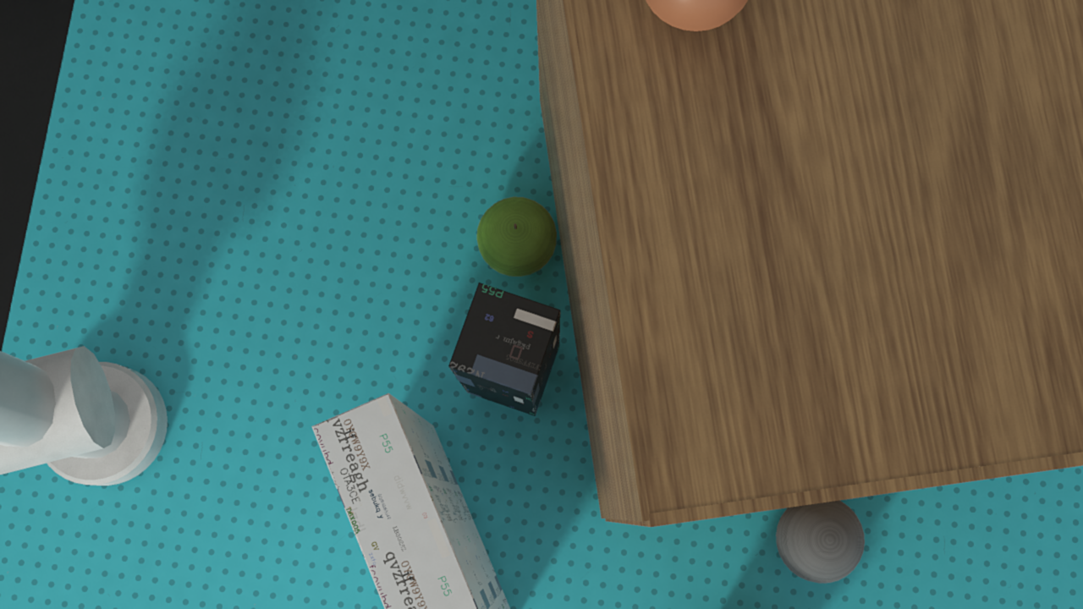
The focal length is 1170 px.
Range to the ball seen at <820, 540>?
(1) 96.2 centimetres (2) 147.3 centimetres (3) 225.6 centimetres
1
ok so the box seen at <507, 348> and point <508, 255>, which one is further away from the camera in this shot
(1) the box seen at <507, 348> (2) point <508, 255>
2
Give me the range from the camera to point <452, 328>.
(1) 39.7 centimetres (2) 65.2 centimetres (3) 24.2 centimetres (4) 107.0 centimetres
4
